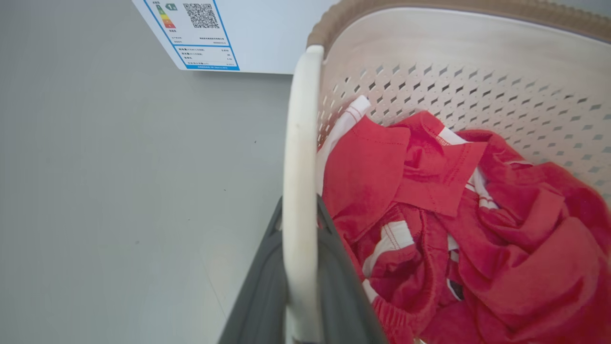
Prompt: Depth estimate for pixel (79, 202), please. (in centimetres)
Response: 24.3

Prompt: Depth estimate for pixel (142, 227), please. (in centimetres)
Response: 23.9

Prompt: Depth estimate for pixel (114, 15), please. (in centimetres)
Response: 31.4

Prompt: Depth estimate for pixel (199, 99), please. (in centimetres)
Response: 28.1

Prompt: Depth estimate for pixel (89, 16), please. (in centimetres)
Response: 31.3

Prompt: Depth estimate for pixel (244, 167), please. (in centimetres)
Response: 26.0

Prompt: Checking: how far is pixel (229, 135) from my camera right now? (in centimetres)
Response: 26.9

